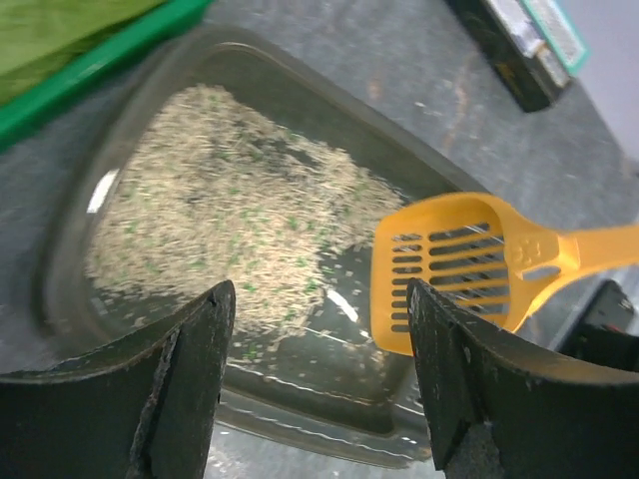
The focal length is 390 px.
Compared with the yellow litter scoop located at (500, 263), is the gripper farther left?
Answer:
yes
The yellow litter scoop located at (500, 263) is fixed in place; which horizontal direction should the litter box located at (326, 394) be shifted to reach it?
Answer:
right
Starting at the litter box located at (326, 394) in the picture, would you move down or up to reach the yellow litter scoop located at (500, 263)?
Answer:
up
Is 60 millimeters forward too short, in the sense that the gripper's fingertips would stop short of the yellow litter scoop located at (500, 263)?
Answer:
no
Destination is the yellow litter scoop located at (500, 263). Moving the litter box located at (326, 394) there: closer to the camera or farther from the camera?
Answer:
closer
